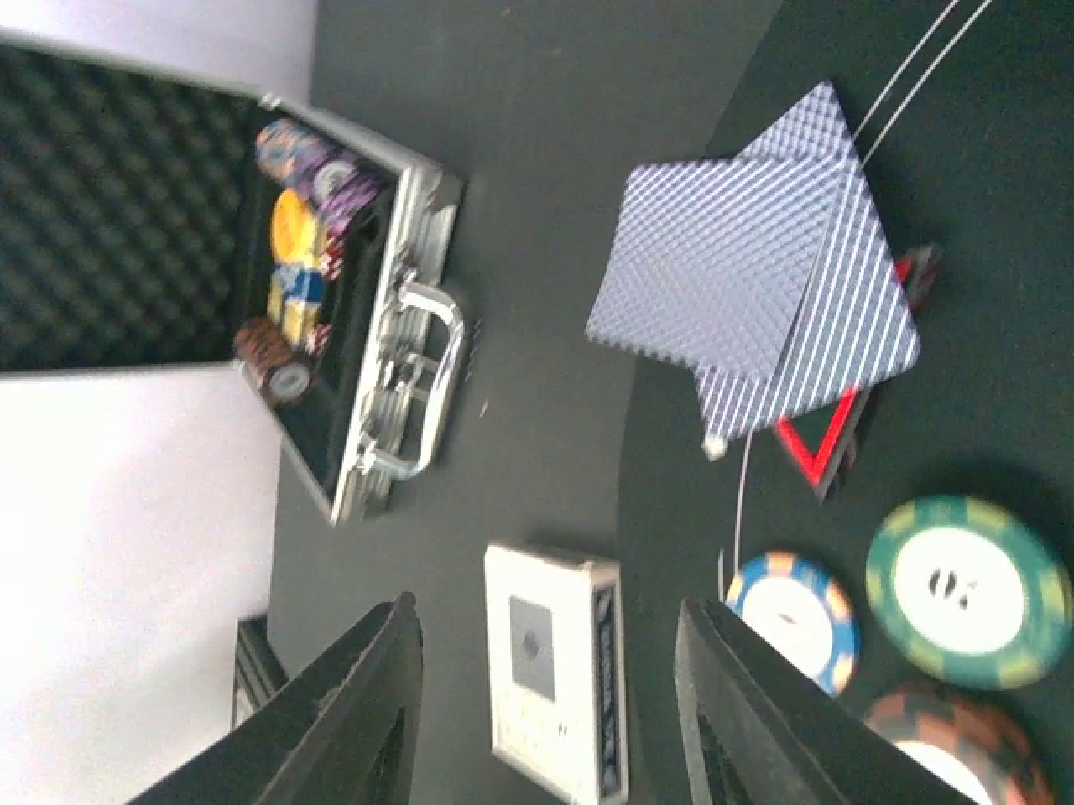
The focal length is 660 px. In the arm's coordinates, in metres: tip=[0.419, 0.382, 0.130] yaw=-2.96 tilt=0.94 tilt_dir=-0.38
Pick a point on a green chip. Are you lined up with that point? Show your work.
Green chip: pixel (967, 591)
Where the gripper would land, going straight down: (867, 535)
Offset right in the image ~ 0.022 m
Offset up in the image ~ -0.009 m
Image right, in the arm's axes = (cos(yaw), sin(yaw)) = (cos(-2.96), sin(-2.96)) = (-0.984, -0.181)
Image up, in the arm's axes = (-sin(yaw), cos(yaw)) = (0.181, -0.984)
Move = offset right * image right + offset up * image up = 0.022 * (-0.984, -0.181) + (-0.009) * (0.181, -0.984) = (-0.023, 0.005) m
New position = tip + move = (0.419, 0.382) + (-0.023, 0.005) = (0.396, 0.387) m
Distance to move = sqrt((-0.023)**2 + 0.005**2) = 0.024 m
Lined up (within 0.02 m)? 0.024 >= 0.02, so no
